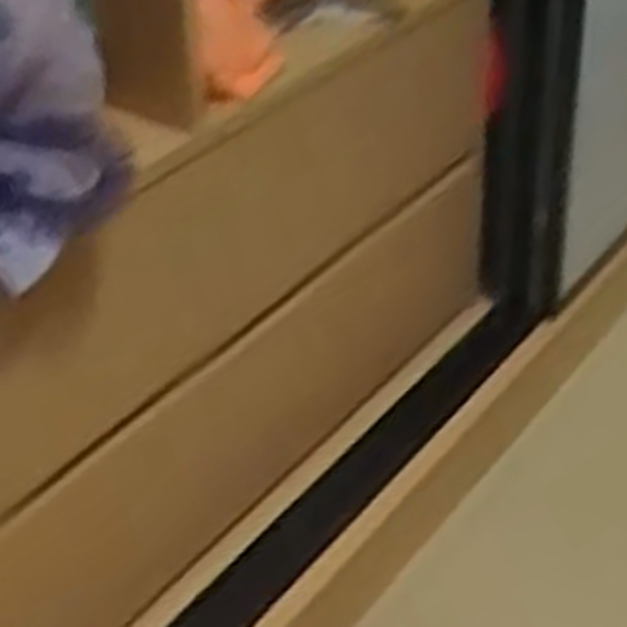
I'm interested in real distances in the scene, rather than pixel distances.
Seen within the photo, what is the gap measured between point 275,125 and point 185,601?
0.41 metres

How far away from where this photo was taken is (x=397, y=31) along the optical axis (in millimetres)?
1137

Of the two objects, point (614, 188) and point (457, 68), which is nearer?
point (457, 68)

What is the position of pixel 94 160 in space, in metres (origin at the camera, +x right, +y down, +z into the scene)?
(-0.140, -0.098, 0.787)

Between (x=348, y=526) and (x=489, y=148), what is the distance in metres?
0.43

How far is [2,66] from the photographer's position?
71.8 cm

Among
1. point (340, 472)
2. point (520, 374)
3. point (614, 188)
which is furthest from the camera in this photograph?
point (614, 188)

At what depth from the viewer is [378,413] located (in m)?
1.27

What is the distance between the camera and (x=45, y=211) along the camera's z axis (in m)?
0.76

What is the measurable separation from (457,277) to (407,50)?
0.945 feet

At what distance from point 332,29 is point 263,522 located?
455 mm

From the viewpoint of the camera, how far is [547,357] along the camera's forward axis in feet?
4.43

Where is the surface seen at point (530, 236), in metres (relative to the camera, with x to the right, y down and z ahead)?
(0.241, -0.086, 1.376)

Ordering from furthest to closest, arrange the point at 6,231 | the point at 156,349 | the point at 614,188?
the point at 614,188 > the point at 156,349 > the point at 6,231

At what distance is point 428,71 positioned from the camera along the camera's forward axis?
1192mm

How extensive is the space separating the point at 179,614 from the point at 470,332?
0.47 metres

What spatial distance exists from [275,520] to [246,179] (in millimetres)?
338

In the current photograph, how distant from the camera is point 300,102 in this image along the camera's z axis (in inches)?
40.96

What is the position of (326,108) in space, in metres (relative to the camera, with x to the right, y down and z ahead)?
(0.012, -0.180, 1.076)

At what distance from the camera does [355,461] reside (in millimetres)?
1199

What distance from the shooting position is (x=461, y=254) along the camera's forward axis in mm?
1334

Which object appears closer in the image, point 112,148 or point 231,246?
point 112,148

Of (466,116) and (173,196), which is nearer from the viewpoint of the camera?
(173,196)
